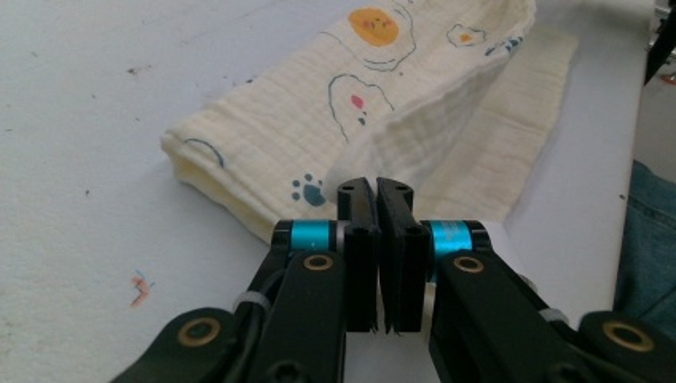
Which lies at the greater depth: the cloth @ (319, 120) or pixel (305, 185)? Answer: The cloth @ (319, 120)
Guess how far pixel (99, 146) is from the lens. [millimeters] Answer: 160 mm
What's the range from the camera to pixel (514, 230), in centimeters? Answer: 15.6 cm
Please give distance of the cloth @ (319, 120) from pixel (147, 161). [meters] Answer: 0.083 m
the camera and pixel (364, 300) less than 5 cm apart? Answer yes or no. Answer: No
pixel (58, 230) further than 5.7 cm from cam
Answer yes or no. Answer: Yes
